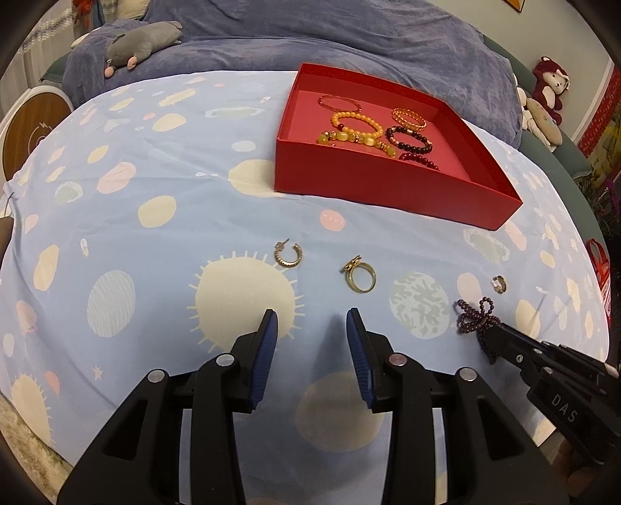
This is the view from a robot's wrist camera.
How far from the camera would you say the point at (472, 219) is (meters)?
About 0.196 meters from the camera.
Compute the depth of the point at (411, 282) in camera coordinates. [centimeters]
The depth is 15.9 centimeters.
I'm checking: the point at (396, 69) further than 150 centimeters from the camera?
no
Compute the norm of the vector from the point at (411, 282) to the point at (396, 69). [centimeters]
97.3 centimeters or so.
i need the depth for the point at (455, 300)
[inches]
Around 6.2 inches.
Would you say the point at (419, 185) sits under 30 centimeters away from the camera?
yes
